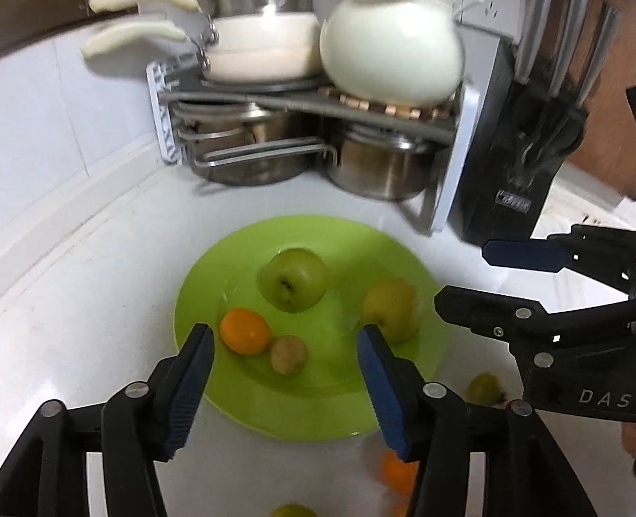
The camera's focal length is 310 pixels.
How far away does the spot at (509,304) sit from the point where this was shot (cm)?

Roughly 11.3 centimeters.

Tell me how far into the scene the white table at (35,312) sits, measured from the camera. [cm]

I'd estimate 22.3 centimeters.

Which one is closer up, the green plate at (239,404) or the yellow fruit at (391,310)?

Should be the green plate.

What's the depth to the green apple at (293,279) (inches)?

The camera is 9.1 inches from the green apple at (293,279).

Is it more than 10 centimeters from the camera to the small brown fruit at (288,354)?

Yes.

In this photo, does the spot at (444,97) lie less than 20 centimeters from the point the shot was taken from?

No.

